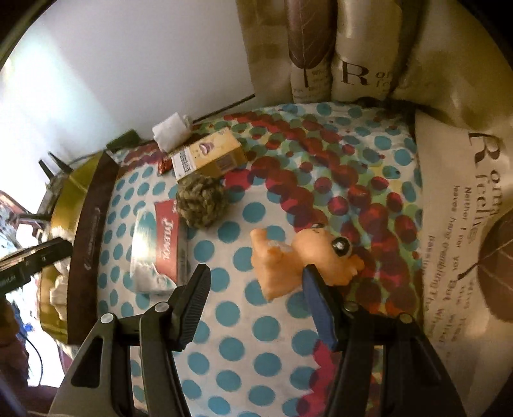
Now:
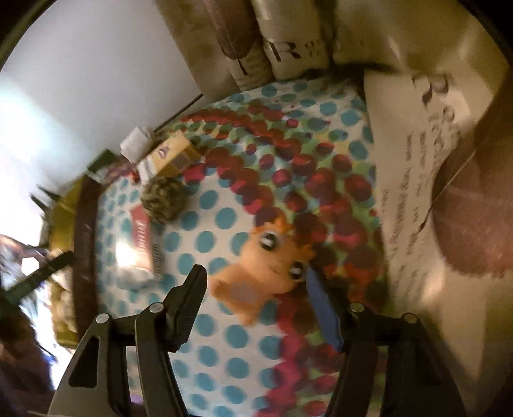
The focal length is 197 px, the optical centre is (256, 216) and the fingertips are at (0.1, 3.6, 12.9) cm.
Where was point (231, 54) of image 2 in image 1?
[299, 62]
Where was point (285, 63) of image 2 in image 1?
[350, 86]
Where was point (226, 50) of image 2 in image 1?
[295, 56]
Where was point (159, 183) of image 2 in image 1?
[203, 183]
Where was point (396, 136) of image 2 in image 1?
[444, 185]
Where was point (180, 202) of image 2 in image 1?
[223, 209]
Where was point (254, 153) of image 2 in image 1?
[309, 173]
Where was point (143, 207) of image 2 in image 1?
[177, 205]
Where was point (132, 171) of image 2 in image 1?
[161, 160]
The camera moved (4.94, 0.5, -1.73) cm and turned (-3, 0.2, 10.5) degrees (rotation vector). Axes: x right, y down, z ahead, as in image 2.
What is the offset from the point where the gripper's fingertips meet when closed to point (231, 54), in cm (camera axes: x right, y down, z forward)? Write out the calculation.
Match in image 1: (299, 62)
Lens distortion: too large to triangulate
Depth ≈ 19.3 cm
Right of the camera ≈ -3.2 cm
Down from the camera ≈ -21.4 cm
From the fingertips = (right, down, depth) - fingertips = (-3.2, -21.4, 19.3) - (0.1, 3.6, 12.9) = (-3.3, -25.0, 6.4) cm
Between the fingers? no
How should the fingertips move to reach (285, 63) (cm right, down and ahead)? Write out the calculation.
Match in image 1: (350, 86)
Lens distortion: too large to triangulate
Depth ≈ 20.2 cm
Right of the camera ≈ 3.9 cm
Down from the camera ≈ -20.4 cm
From the fingertips = (right, down, depth) - fingertips = (3.9, -20.4, 20.2) - (0.1, 3.6, 12.9) = (3.8, -24.0, 7.3) cm
Between the fingers? no
